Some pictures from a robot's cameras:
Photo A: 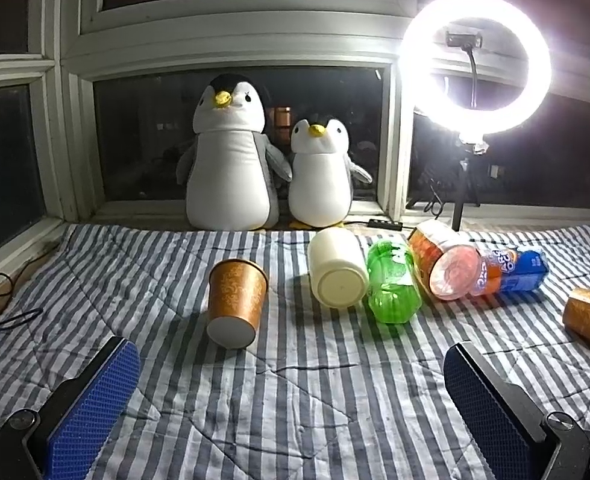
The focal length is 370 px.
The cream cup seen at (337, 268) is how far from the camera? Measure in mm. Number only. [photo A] 447
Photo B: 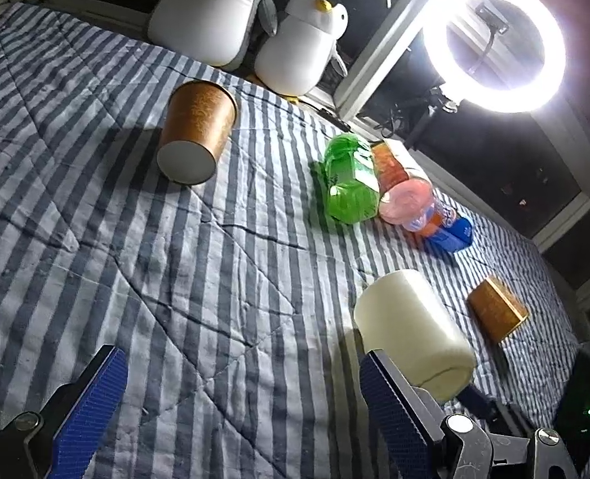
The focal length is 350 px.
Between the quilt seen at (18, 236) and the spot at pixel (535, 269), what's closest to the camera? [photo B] quilt seen at (18, 236)
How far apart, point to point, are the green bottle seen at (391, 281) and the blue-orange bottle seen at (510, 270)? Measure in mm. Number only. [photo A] 192
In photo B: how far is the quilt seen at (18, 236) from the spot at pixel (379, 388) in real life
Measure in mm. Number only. 233
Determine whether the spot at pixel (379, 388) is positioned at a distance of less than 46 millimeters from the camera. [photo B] nope
